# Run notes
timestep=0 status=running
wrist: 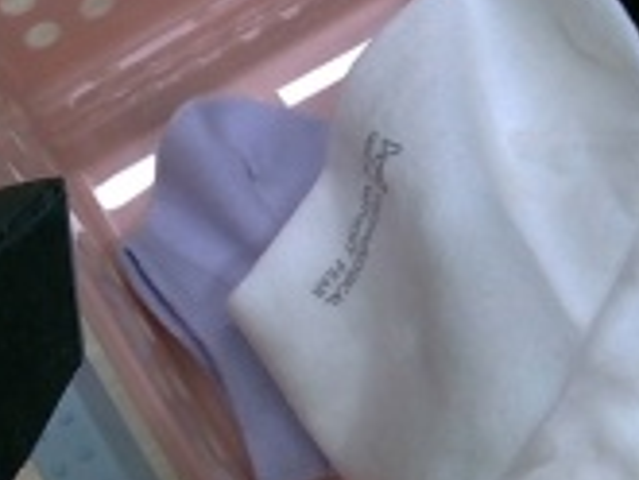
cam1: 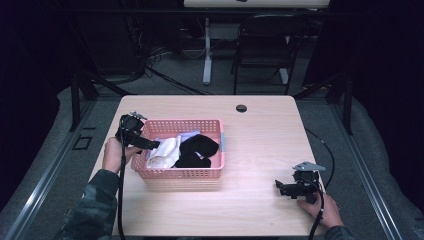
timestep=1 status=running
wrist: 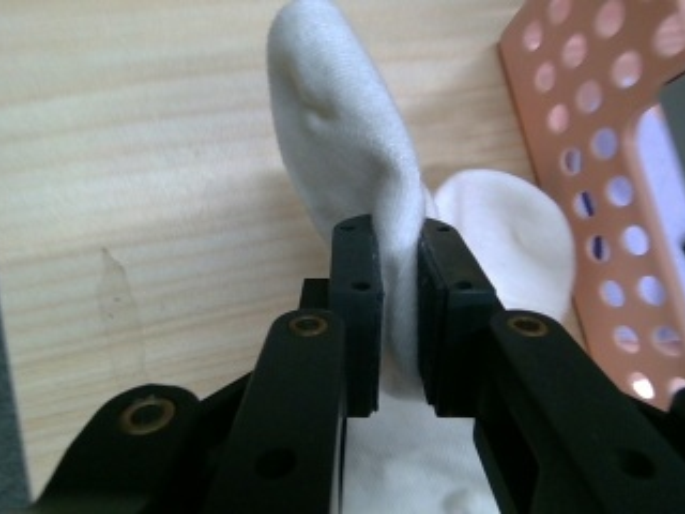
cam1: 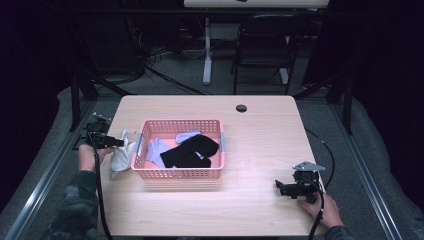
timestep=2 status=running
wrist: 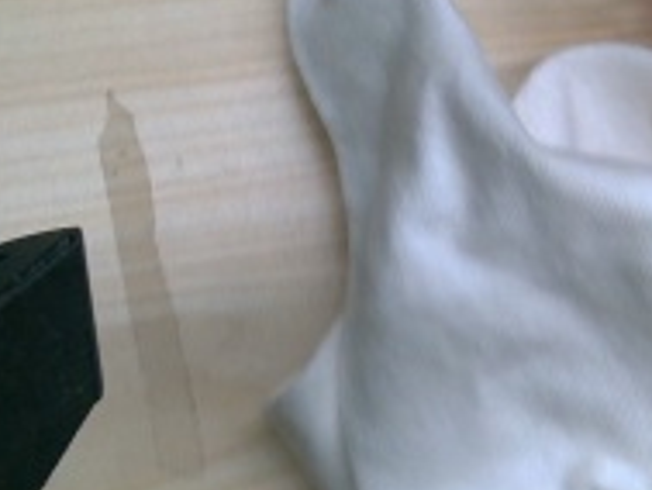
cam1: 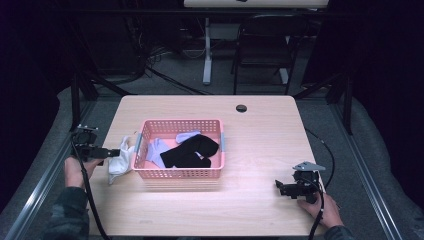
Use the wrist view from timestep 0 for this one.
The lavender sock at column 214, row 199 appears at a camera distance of 20 cm.
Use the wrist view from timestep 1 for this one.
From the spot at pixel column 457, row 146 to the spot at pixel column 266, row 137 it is 7 cm.
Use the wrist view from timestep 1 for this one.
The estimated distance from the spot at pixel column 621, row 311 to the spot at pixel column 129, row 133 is 17 cm.
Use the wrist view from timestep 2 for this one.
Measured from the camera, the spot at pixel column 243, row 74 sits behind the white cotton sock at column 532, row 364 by 3 cm.
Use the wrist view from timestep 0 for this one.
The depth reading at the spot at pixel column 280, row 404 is 20 cm.
